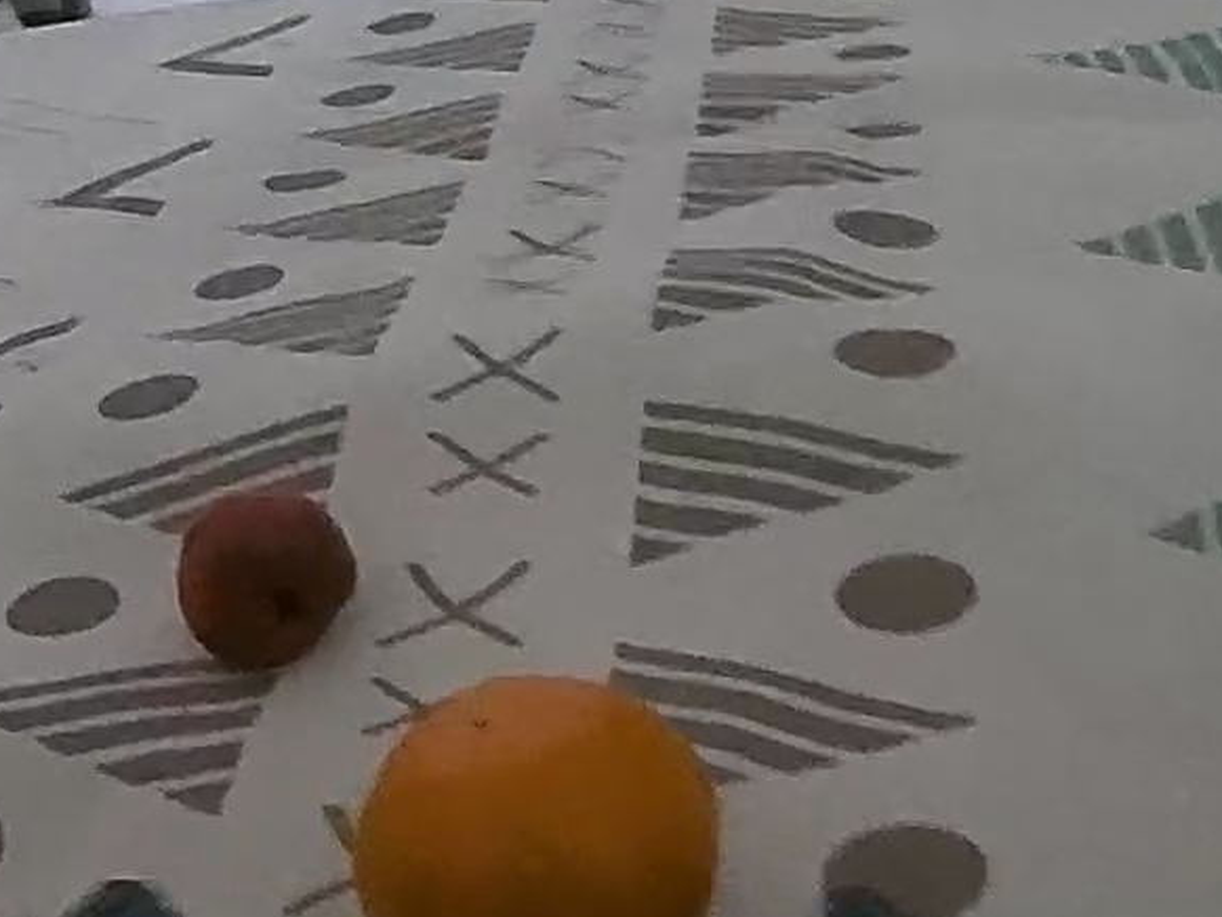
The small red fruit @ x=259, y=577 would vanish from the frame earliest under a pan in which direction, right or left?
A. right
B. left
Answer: A
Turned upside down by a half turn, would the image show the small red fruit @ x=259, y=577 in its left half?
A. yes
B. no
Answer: B
